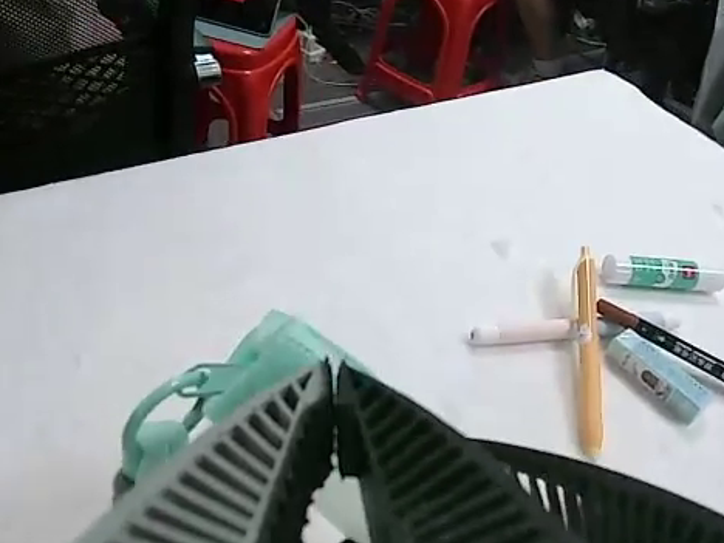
**Question:** what is distance of the yellow pen located at 587,367 to the camera
**Answer:** 362 mm.

**Question:** Distance from camera to the spot at 269,220: does it exceed 700 mm? Return a boolean.
**Answer:** False

**Question:** how far is the yellow pen located at 587,367 from the brown marker located at 713,367 in real life
**Answer:** 65 mm.

**Question:** How far are the white stick located at 523,330 and the green-and-white glue stick located at 664,274 from each other?
**Answer:** 101 mm.

**Question:** What distance is there between the pale blue eraser located at 656,376 and the spot at 269,220?
**Answer:** 232 mm.

**Question:** Estimate how far from the lens the pale blue eraser located at 656,376 is.
**Answer:** 361 mm.

**Question:** Identify whichever of the spot at 512,140 and the white stick located at 523,330 lies farther from the camera.
**Answer:** The spot at 512,140.

**Question:** Report the depth value at the green-and-white glue stick located at 664,274.
**Answer:** 406 mm.

